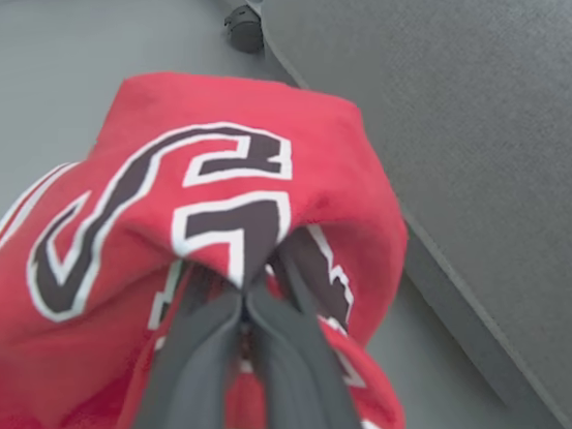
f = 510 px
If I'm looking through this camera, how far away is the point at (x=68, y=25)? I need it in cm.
Around 61.4 centimetres
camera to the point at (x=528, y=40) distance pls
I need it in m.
Around 0.330 metres
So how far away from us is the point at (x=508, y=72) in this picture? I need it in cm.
Around 34.2 centimetres
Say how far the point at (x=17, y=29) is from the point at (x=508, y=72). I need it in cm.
Around 54.9 centimetres
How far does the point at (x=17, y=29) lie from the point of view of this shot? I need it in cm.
Around 58.5 centimetres
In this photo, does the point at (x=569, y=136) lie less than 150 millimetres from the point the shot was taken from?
No
